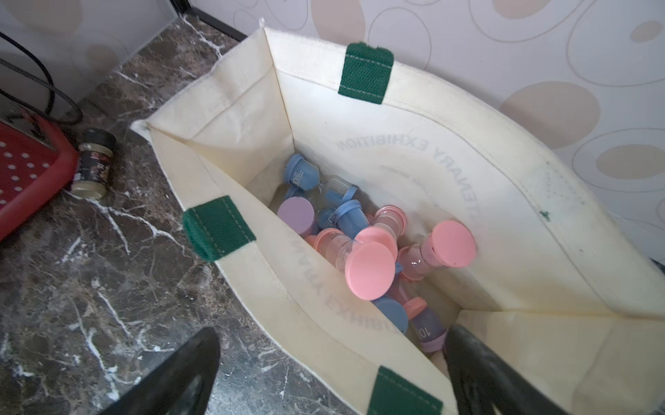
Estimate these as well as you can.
Estimate how far the canvas bag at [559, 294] sits to the left or right of the gripper tips. (Unit: cm) Number only. Use signs: + is right.
Answer: 16.6
Along the line the hand is pointing, how far ahead of the fingertips does the canvas bag lie in cm? Number only.
Answer: 6.4
